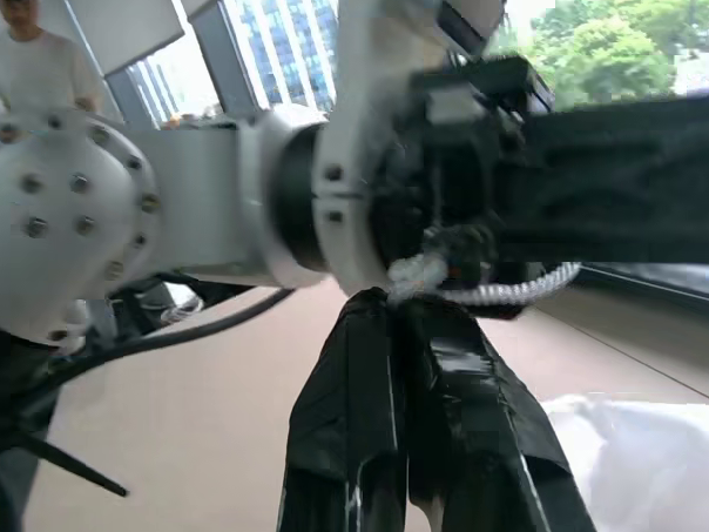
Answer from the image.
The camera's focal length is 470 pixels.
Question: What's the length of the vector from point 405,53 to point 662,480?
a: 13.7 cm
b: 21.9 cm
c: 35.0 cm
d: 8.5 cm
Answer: b

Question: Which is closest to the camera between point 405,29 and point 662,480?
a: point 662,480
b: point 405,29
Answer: b

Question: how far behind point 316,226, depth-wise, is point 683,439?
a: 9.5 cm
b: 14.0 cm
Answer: a

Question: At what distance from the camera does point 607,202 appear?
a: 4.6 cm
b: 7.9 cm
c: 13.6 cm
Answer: b

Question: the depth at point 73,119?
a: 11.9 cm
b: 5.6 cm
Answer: a

